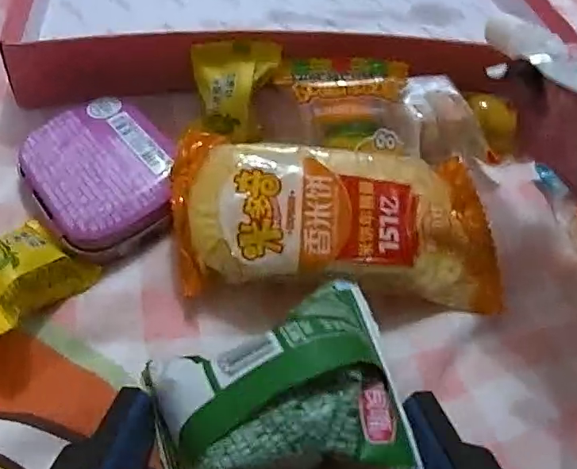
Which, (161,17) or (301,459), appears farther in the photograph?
(161,17)

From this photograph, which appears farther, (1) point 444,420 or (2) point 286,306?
(2) point 286,306

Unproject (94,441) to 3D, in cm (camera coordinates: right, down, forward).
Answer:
(-3.9, 4.1, 8.6)

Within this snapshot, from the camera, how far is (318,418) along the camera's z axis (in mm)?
91

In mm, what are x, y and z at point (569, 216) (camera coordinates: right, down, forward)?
(120, -10, 183)

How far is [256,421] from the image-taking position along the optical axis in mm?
91

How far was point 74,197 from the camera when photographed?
0.458 ft

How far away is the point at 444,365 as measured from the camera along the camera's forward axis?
133 millimetres

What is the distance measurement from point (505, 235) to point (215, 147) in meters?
0.110

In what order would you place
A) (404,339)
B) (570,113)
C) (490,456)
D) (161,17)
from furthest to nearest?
(161,17)
(404,339)
(570,113)
(490,456)

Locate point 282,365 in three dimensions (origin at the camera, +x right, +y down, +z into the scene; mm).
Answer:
(-1, 26, 95)

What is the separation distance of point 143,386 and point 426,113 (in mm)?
136

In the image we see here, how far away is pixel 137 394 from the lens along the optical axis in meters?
0.103

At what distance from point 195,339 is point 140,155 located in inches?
2.45

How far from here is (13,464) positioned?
0.321ft

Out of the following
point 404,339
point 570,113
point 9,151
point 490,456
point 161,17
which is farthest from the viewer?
point 161,17

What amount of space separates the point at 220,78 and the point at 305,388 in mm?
114

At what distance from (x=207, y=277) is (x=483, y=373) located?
0.086m

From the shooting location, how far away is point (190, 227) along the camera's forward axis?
13.5 centimetres

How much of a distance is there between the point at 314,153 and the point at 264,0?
0.135 metres

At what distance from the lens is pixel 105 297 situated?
138 mm

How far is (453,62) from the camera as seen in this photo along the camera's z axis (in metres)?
0.191
